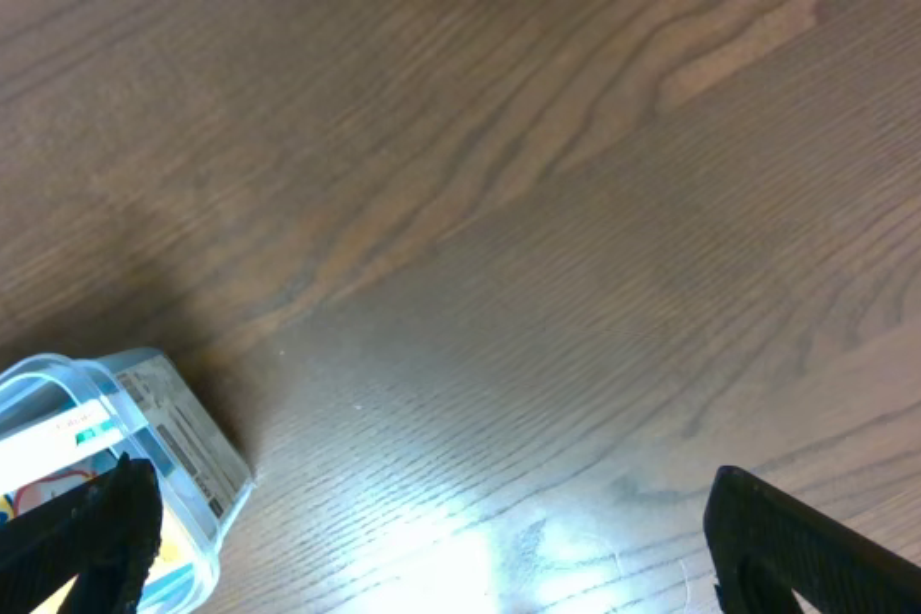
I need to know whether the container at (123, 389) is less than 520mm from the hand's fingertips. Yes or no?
Yes
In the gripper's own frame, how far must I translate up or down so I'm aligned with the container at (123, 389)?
78mm down
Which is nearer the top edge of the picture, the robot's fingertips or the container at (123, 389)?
The container at (123, 389)
